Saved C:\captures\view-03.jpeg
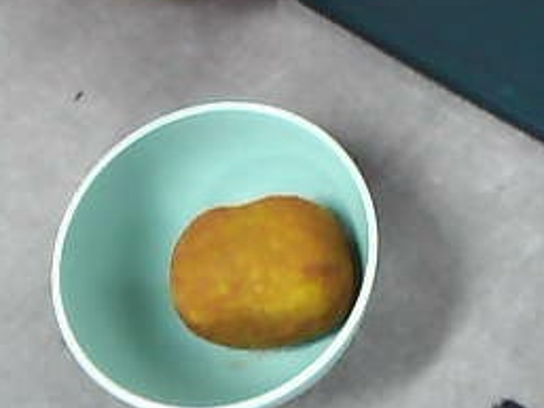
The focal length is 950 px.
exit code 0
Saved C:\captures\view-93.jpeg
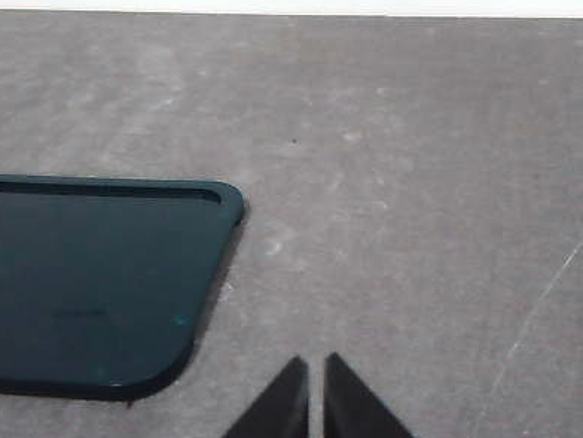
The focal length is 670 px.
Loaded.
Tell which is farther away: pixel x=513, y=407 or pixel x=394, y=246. Pixel x=394, y=246
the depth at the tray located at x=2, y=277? ~0.34 m
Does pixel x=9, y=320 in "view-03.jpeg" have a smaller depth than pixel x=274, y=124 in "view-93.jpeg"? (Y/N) Y
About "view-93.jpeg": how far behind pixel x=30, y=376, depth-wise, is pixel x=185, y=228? ~0.09 m
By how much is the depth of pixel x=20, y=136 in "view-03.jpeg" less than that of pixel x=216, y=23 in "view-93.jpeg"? 0.24 m
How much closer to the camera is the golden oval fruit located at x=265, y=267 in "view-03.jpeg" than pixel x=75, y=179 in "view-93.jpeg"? 0.08 m
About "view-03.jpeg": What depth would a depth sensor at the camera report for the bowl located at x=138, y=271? ~0.38 m
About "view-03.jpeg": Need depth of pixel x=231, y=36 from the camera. ~0.44 m
